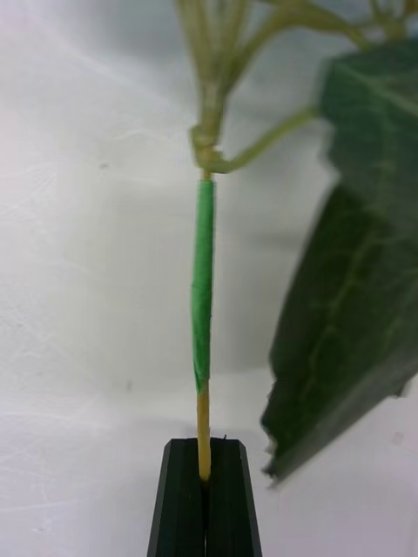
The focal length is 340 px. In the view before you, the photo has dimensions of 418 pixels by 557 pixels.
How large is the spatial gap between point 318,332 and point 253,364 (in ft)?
0.077

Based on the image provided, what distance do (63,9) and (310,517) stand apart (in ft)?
0.591

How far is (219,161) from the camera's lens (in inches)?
3.88

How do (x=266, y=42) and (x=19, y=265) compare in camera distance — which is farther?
(x=19, y=265)

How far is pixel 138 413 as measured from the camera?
4.61 inches

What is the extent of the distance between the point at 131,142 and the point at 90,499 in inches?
4.98

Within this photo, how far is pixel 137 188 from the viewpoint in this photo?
0.102 m

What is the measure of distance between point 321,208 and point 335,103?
0.027 m

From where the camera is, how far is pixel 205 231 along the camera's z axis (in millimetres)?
103

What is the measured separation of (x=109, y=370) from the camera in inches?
4.50

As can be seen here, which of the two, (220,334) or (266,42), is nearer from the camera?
(266,42)

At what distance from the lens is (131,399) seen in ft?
0.381

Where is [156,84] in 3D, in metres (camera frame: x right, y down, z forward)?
(-0.014, -0.055, 0.096)

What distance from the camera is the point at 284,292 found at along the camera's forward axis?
10.4 cm

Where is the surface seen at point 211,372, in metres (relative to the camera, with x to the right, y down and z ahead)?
(0.001, 0.030, 0.111)

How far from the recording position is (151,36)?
3.67 inches

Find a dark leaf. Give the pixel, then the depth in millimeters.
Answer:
(349, 305), 95 millimeters
